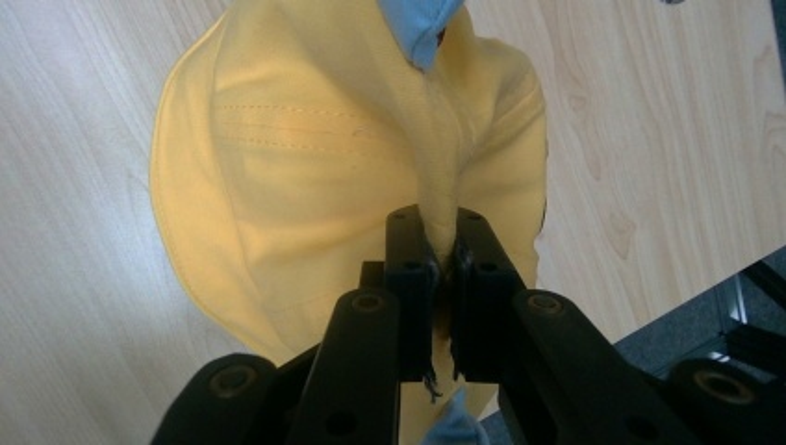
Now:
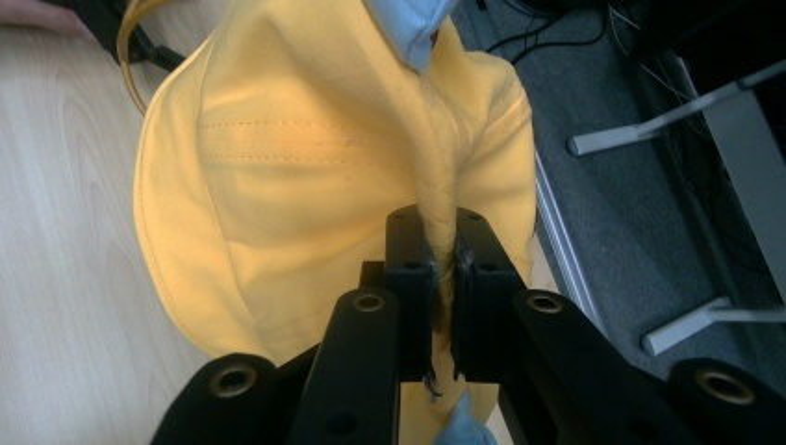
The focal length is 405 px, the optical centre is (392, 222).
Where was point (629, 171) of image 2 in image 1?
out of view
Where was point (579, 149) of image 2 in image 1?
out of view
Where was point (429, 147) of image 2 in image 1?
moved
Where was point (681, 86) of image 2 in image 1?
out of view
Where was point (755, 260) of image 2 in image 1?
out of view
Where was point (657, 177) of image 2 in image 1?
out of view
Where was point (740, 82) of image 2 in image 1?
out of view
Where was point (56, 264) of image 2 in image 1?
out of view
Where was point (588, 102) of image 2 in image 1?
out of view
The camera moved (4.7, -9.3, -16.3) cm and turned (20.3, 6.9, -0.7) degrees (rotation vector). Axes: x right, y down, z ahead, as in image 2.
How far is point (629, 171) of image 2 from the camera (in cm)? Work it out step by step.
Match in image 1: out of view, so can't triangulate
Depth ≈ 157.5 cm
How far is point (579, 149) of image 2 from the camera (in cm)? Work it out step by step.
Match in image 1: out of view, so can't triangulate
Depth ≈ 145.1 cm
